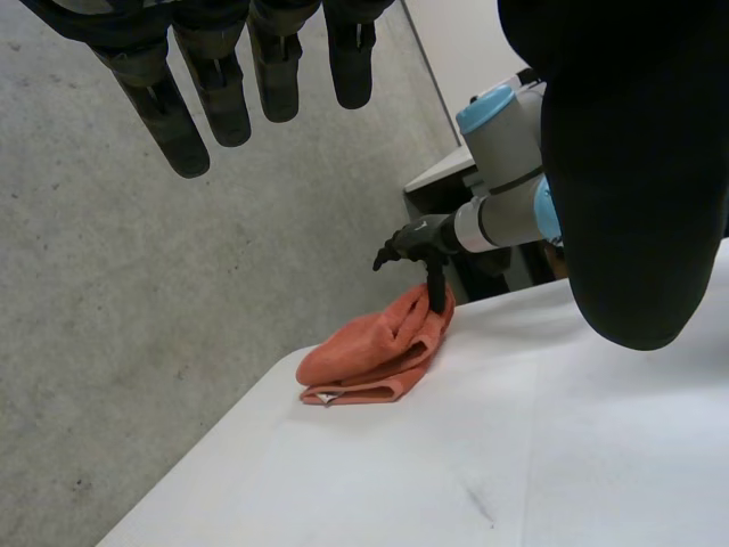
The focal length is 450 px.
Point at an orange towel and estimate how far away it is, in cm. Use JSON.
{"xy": [373, 361], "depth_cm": 56.9}
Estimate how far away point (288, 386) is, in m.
0.764
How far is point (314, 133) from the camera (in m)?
1.303
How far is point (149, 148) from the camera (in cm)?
80.3
